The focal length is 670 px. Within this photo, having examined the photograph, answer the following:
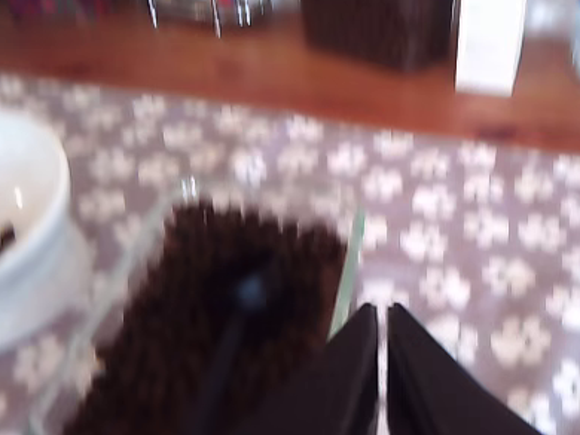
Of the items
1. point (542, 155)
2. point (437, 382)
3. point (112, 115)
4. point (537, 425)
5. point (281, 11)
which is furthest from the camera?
point (281, 11)

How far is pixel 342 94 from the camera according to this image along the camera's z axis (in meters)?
0.61

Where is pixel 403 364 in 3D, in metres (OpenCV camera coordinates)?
(0.018, 0.023, 0.104)

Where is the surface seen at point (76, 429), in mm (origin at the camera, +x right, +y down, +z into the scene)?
(-86, 87, 295)

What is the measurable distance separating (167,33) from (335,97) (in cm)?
23.2

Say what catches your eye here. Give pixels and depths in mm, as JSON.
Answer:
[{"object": "kibble", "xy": [185, 345], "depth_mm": 332}, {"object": "spoon", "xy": [231, 336], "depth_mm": 338}]

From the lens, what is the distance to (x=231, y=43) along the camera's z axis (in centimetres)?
70.5

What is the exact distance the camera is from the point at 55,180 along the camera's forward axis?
0.39m

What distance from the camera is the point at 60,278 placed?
0.41 metres

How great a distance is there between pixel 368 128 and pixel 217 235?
0.695 feet

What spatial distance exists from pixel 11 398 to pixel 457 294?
0.807 feet

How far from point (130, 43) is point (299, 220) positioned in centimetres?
35.8

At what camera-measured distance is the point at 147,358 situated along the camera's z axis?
1.057ft

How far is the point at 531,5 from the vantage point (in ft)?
2.21

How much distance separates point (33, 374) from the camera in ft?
1.24

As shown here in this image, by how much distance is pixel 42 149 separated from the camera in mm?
411

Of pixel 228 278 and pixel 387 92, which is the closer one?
pixel 228 278

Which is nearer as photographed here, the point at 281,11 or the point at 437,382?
the point at 437,382
